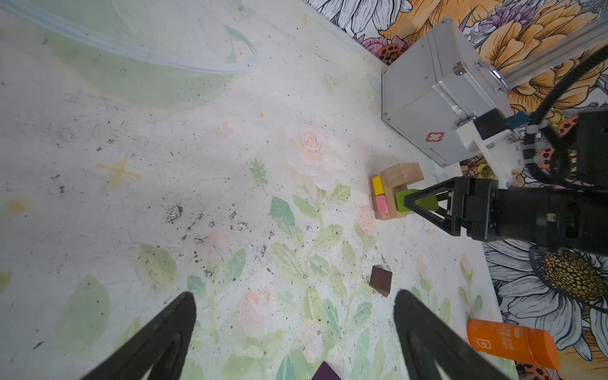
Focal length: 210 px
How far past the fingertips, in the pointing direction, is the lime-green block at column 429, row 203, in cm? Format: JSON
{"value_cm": 21.7}
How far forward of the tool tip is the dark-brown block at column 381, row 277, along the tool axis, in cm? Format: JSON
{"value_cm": 16.6}
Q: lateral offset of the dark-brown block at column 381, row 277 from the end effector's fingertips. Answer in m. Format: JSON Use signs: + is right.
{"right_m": 0.131}
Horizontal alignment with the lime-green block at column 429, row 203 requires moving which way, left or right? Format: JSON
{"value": "right"}
